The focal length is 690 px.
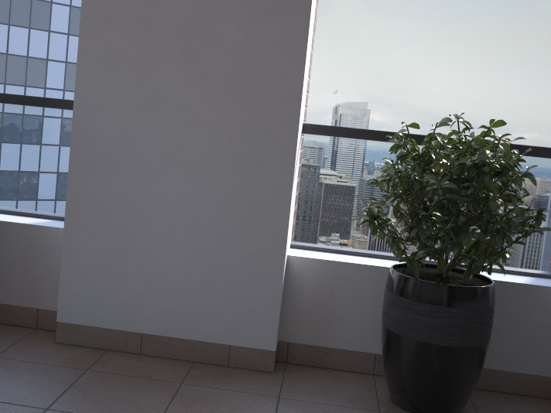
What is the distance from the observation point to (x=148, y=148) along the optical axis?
2.98 metres

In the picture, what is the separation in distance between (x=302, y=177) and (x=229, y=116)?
1.77 feet

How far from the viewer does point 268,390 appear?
2843mm

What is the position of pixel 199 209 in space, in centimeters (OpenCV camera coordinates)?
(-33, 1, 299)

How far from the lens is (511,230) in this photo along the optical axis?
2.50 m

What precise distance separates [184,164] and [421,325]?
3.90ft

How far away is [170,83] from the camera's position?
2939mm

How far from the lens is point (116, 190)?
301 cm

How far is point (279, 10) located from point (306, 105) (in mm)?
630

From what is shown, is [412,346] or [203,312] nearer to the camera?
[412,346]

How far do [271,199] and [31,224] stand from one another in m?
1.17

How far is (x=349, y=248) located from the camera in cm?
330

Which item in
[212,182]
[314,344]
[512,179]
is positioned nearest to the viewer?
[512,179]

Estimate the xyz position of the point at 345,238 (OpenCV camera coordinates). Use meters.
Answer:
(0.33, 0.15, 3.30)

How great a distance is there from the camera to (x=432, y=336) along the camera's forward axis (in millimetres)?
2650

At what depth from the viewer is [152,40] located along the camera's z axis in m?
2.93

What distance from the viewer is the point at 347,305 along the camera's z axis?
3.14m

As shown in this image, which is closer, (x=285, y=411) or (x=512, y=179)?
(x=512, y=179)

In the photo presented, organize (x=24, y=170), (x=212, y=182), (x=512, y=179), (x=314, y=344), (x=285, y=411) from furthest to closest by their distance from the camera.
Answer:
1. (x=24, y=170)
2. (x=314, y=344)
3. (x=212, y=182)
4. (x=285, y=411)
5. (x=512, y=179)

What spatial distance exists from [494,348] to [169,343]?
4.72 ft

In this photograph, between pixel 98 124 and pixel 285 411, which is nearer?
pixel 285 411

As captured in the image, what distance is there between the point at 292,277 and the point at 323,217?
0.34m

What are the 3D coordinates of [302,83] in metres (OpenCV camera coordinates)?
(0.12, -0.52, 2.89)
